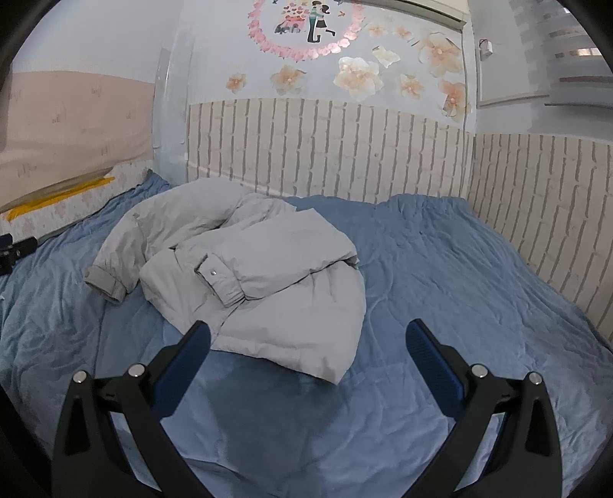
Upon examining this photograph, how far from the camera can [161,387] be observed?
0.204ft

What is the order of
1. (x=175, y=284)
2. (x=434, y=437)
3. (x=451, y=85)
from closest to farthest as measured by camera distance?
(x=434, y=437) → (x=175, y=284) → (x=451, y=85)

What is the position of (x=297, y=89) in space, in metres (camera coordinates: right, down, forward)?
(-0.066, -0.947, 1.121)

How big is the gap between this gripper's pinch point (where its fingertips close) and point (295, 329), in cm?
22.9

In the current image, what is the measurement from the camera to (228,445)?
0.729ft

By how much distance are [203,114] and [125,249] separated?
1.223 metres

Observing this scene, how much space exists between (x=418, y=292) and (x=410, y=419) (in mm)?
385

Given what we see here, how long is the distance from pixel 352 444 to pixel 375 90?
4.885ft

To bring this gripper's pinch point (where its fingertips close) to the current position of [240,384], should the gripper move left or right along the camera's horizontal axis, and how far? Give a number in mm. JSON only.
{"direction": "left", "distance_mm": 103}

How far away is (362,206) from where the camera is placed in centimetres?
123.5

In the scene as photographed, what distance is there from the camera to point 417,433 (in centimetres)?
24.0

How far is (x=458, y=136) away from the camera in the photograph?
1.109m

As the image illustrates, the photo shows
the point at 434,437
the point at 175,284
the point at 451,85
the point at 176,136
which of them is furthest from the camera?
the point at 176,136

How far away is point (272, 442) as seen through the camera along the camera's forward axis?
23.6 cm

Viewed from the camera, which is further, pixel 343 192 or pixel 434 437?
pixel 343 192

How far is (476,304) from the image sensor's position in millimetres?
546

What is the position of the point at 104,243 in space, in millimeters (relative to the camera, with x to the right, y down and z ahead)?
(-445, -24, 377)

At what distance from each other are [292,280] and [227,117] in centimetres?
127.0

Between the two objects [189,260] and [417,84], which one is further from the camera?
[417,84]

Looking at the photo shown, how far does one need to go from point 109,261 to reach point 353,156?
1.247 m

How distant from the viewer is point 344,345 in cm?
34.0

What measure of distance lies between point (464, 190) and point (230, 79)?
1622 millimetres

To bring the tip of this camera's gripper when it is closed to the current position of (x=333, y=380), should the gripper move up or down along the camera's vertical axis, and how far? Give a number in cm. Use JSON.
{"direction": "down", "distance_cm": 13.7}

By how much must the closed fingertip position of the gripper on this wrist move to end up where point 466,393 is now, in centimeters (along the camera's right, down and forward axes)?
(5.3, 1.1, -7.1)

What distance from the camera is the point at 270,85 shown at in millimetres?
1121

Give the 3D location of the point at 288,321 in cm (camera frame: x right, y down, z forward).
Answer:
(-3.1, 10.3, 35.4)
